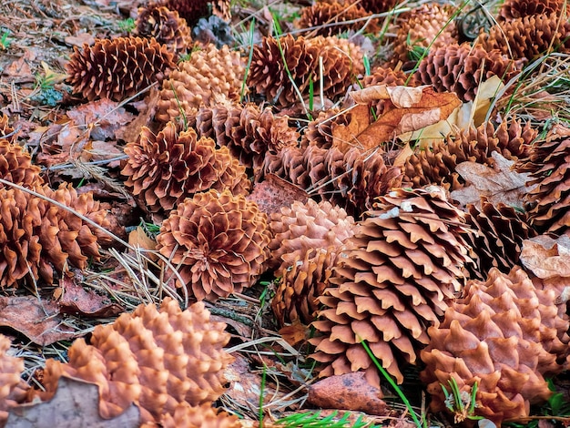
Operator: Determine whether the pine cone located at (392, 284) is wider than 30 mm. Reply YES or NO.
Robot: YES
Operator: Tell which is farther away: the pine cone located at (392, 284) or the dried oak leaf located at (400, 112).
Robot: dried oak leaf
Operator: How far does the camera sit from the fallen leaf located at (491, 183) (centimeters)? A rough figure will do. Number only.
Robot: 48
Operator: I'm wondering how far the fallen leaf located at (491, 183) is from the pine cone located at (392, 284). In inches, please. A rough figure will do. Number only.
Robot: 4
